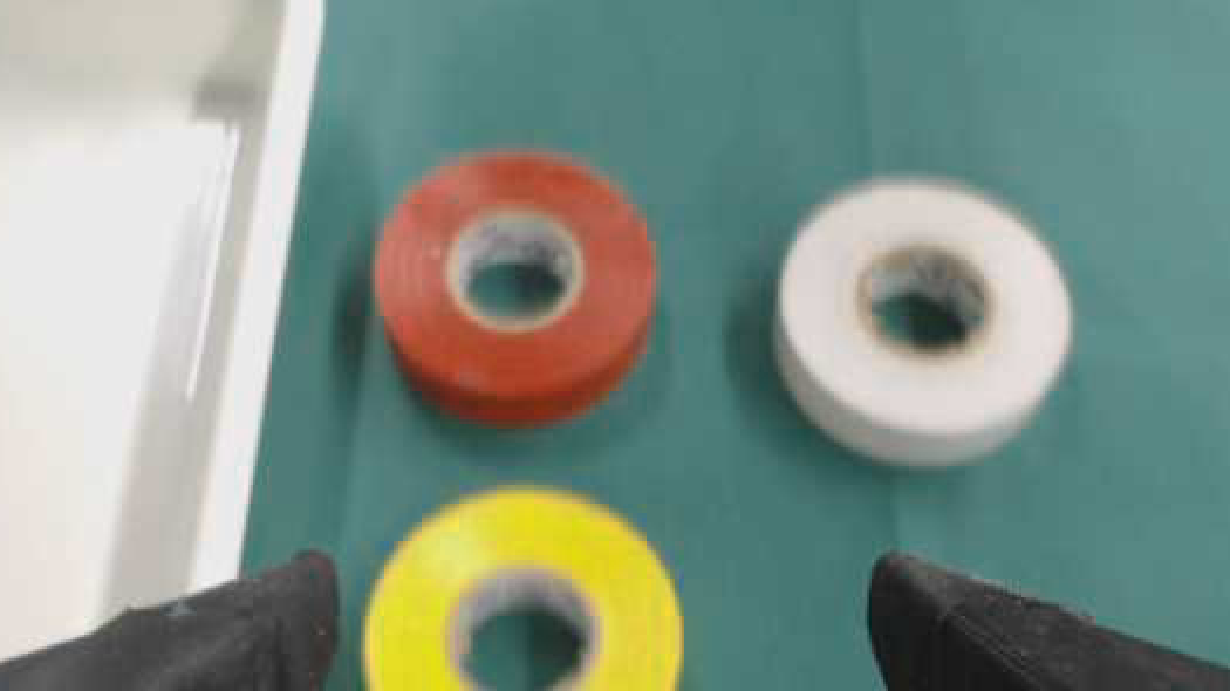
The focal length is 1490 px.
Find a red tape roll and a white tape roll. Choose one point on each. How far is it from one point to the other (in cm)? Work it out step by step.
Red tape roll: at (507, 207), depth ≈ 39.8 cm
White tape roll: at (914, 401), depth ≈ 37.7 cm
Difference across the image ≈ 11.7 cm
Depth difference = 39.8 − 37.7 = 2.1 cm
Total distance = √(difference across the image² + depth difference²) = √(11.7² + 2.1²) = 11.9 cm
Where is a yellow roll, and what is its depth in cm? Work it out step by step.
Position in the image: (511, 546)
Opposite edges: (364, 652), (680, 652)
Size in the image = 680 − 364 = 316 px
True size ≈ 7.3 cm
Depth = focal length × true size ÷ size in the image = 1490 × 7.3 ÷ 316 = 34.4 cm
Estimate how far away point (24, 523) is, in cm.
37.3
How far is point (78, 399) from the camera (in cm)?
38.8
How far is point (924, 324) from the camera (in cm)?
40.6
